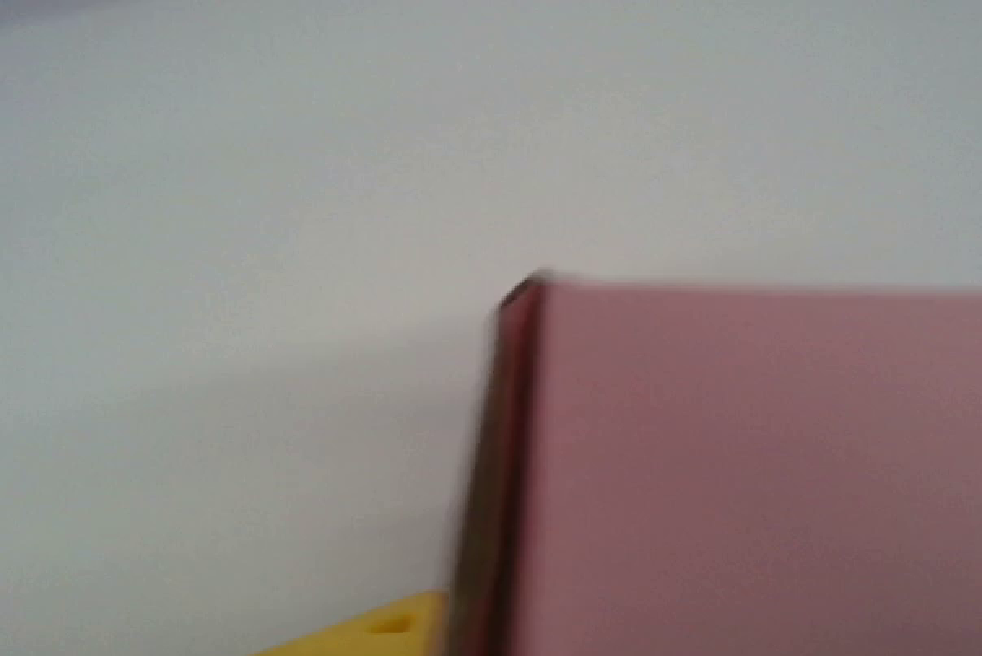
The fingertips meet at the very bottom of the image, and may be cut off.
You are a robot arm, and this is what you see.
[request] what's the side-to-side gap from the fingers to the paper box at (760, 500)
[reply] It comes to 3 centimetres to the right.
